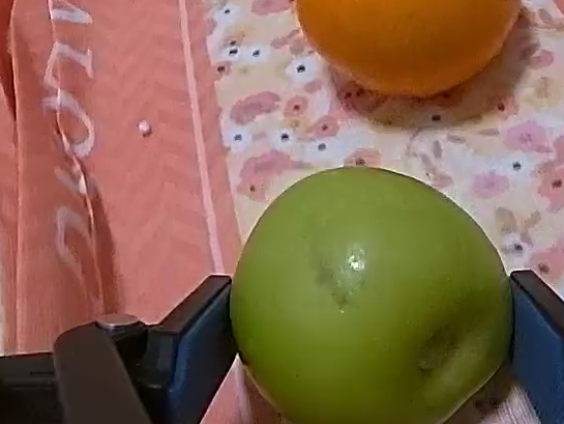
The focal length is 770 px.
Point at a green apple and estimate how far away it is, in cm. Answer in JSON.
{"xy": [370, 297], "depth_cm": 11.9}
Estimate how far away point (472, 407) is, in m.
0.152
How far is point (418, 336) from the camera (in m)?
0.120
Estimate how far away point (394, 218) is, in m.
0.128
